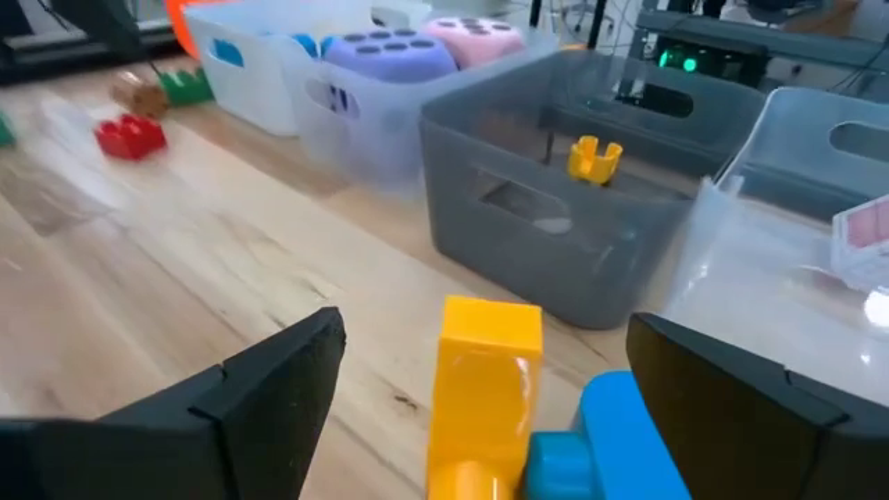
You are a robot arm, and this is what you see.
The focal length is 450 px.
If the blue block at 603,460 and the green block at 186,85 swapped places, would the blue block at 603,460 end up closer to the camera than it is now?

no

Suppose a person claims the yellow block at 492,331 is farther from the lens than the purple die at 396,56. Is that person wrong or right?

wrong

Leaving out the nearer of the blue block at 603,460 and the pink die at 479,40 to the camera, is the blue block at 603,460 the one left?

no

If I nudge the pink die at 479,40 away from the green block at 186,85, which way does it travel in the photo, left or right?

right

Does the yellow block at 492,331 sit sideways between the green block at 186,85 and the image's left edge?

no

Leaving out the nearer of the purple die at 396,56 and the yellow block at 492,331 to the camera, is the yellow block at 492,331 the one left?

no

